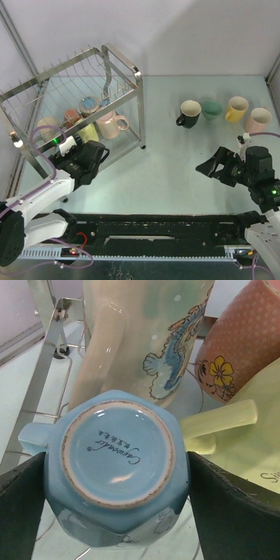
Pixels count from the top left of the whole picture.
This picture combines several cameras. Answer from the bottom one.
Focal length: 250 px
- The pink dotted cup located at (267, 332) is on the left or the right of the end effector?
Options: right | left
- right
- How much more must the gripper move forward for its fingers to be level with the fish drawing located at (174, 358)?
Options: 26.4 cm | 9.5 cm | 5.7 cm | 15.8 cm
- 5.7 cm
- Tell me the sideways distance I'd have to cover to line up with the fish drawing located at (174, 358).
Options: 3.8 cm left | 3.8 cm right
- 3.8 cm right
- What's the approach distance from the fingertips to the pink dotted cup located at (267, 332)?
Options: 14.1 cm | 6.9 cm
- 6.9 cm
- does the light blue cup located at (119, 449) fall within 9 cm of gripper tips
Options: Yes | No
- Yes
